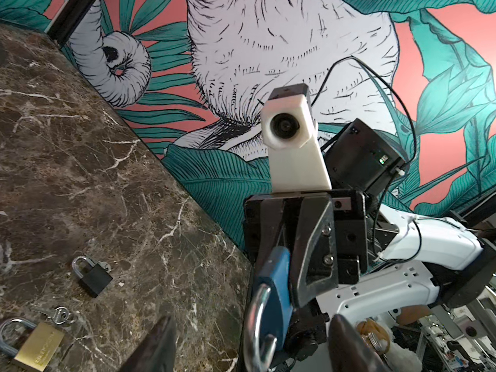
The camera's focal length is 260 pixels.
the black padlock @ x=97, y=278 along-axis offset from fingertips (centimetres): 18.3
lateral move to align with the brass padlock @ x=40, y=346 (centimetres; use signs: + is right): -19.4
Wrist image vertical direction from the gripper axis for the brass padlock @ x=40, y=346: down
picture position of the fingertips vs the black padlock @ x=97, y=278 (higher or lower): lower
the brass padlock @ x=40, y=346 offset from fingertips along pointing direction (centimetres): 9.5
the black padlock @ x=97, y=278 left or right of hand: left
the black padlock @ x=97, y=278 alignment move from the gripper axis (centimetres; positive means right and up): -18.7, -16.5
